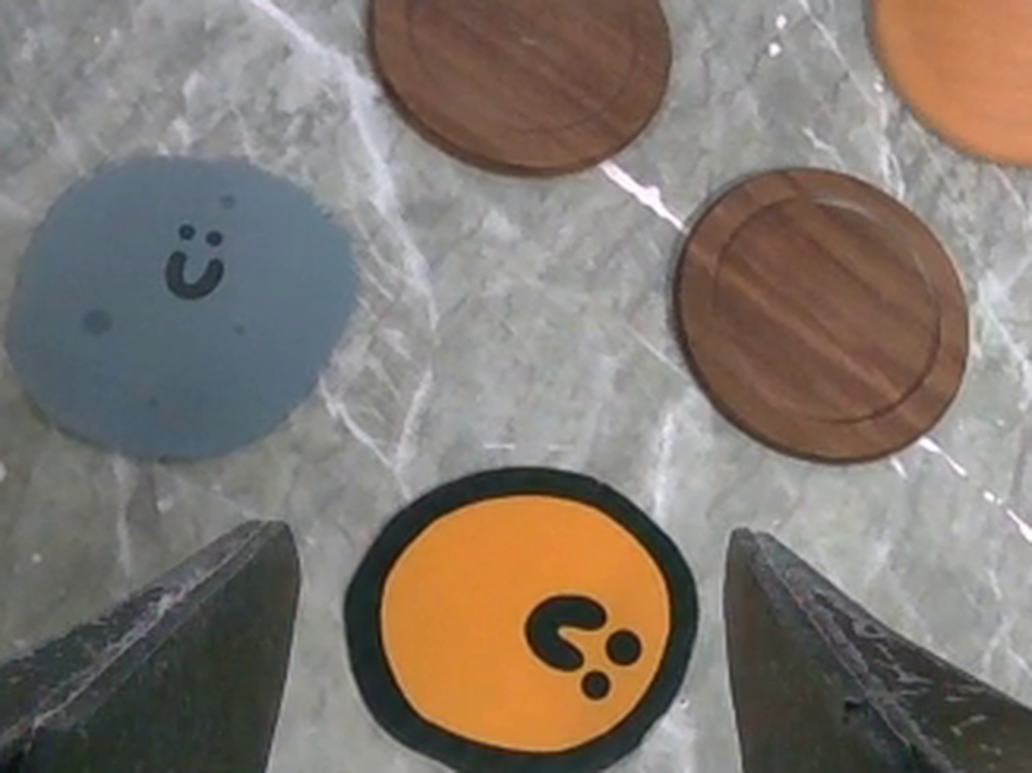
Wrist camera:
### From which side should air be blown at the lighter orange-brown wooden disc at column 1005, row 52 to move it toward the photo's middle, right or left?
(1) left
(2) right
2

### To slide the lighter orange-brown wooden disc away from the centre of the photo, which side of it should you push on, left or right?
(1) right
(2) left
2

